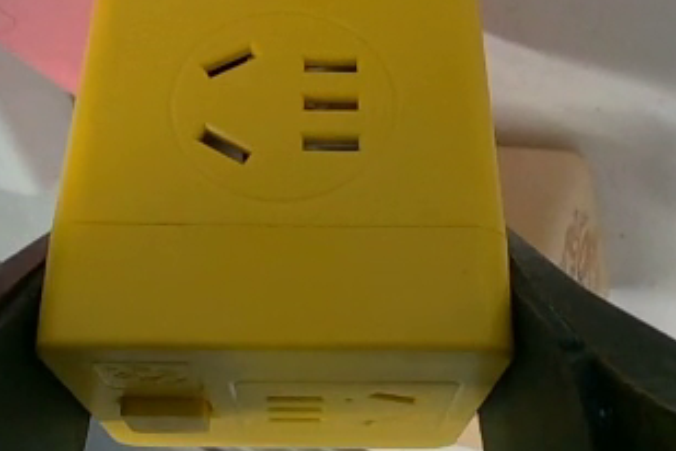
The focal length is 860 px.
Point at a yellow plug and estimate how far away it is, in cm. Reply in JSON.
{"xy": [278, 263], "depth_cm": 10.5}
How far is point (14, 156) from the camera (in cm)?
26.5
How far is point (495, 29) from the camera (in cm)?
19.0
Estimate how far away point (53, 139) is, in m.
0.276
